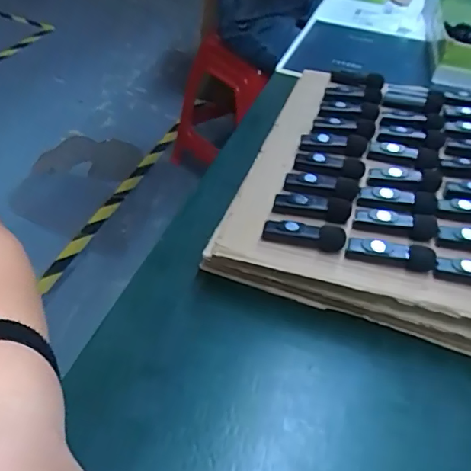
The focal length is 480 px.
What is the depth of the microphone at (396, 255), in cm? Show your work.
Opposite edges: (347, 244), (436, 262)
Real span parallel to the image plane ≈ 6.9 cm
Span in the image = √((436 − 347)² + (262 − 244)²) = 91 px
Distance = focal length × real span / span in the image = 480 × 6.9 / 91 = 36.4 cm
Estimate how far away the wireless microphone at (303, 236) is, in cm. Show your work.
Opposite edges: (263, 228), (345, 242)
Real span parallel to the image plane ≈ 6.5 cm
Span in the image = √((345 − 263)² + (242 − 228)²) = 83 px
Distance = focal length × real span / span in the image = 480 × 6.5 / 83 = 37.6 cm
